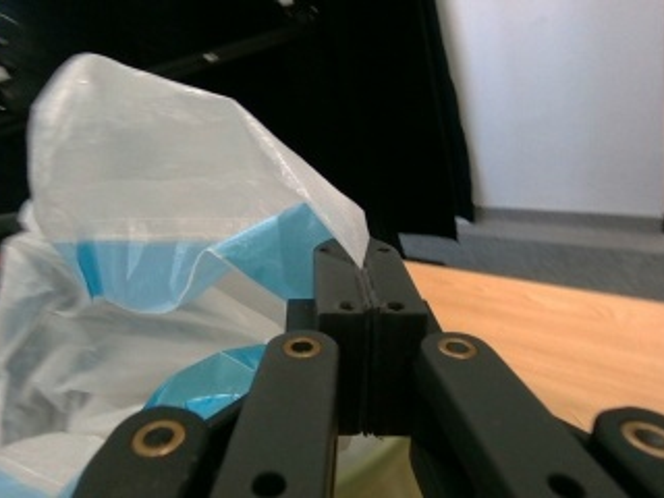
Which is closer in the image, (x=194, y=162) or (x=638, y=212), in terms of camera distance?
(x=194, y=162)

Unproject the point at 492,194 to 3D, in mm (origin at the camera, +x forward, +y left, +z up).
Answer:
(2070, -723, 249)

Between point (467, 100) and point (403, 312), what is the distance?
2.032 meters

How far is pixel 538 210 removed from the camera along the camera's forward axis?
1.966 m

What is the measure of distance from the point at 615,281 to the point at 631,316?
1.187 meters

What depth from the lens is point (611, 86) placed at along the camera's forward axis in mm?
1579

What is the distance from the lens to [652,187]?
1665 mm

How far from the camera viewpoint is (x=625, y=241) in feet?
5.690

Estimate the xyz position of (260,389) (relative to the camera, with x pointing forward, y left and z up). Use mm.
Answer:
(61, 10, -19)

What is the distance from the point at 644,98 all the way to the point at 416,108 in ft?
2.501

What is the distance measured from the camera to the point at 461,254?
198.8 cm

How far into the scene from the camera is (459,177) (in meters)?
2.030

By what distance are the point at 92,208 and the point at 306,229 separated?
0.092m

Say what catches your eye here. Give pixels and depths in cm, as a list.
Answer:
- bag (154,156): 16.2 cm

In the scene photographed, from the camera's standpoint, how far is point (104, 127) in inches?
6.46

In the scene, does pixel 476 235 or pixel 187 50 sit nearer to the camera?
pixel 187 50

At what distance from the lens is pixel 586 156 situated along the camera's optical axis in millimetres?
1741

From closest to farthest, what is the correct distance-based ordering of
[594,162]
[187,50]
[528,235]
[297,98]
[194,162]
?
[194,162], [187,50], [297,98], [594,162], [528,235]
